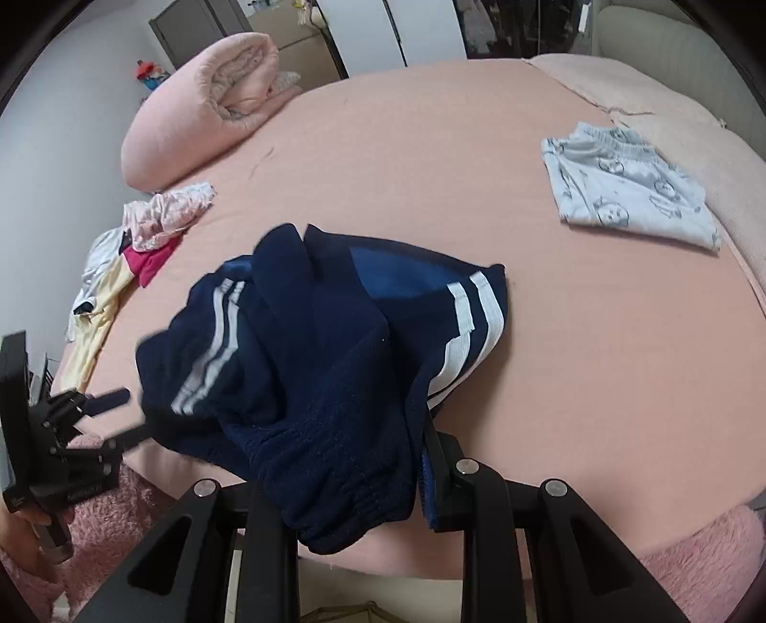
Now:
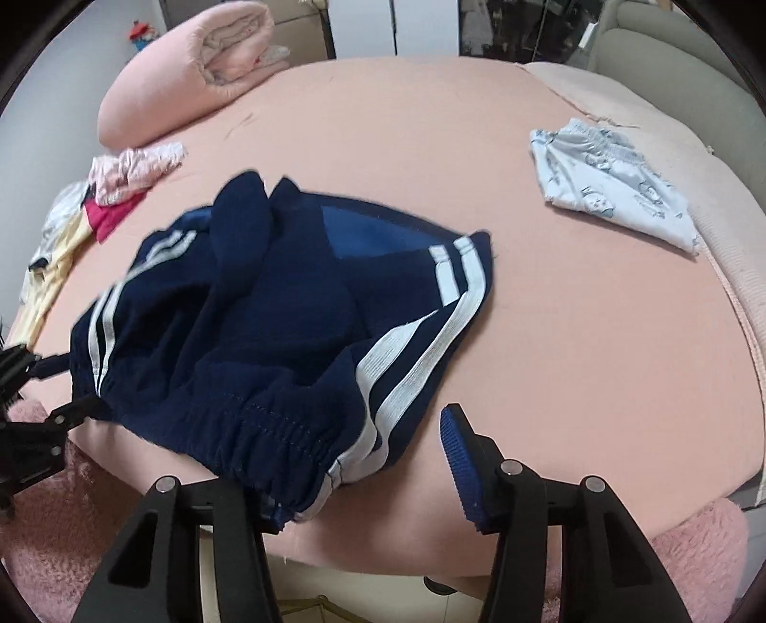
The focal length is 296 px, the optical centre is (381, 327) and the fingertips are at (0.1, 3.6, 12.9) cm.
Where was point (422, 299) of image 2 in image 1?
[444, 337]
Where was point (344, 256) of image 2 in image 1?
[377, 296]
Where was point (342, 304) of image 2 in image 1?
[383, 343]
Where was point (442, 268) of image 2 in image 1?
[460, 304]
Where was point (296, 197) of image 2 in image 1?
[324, 241]
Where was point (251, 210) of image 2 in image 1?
[292, 261]
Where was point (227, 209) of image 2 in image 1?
[270, 261]
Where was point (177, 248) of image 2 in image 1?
[232, 296]
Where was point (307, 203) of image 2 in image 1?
[335, 247]
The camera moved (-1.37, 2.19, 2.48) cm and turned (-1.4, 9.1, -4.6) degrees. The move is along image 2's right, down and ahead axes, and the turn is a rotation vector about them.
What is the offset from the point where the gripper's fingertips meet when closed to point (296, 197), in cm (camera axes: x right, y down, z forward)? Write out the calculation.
In image 1: (324, 241)
Lens distortion: too large to triangulate
Estimated depth ~ 24.7 cm
Right of the camera ~ -7.9 cm
Down from the camera ~ -12.0 cm
From the fingertips = (right, down, depth) - fingertips = (-7.9, -12.0, 24.7) - (0.1, 3.6, 12.9) = (-8.0, -15.6, 11.8) cm
Between the fingers? no
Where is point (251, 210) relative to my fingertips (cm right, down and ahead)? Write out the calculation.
In image 1: (292, 261)
Lens distortion: too large to triangulate
Estimated depth ~ 19.7 cm
Right of the camera ~ -10.0 cm
Down from the camera ~ -8.9 cm
From the fingertips = (right, down, depth) - fingertips = (-10.0, -8.9, 19.7) - (0.1, 3.6, 12.9) = (-10.1, -12.5, 6.8) cm
Between the fingers? no
